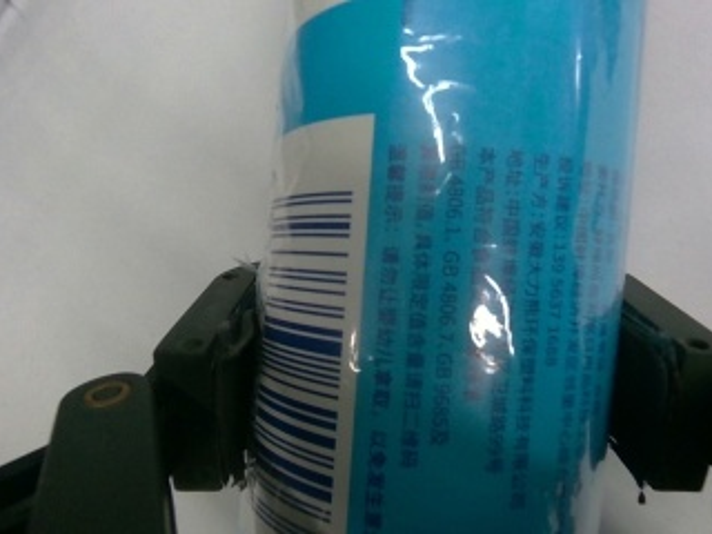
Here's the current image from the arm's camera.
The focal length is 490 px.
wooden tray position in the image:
Can't see any wooden tray
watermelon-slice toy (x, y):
No watermelon-slice toy in this image
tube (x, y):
(x=452, y=268)
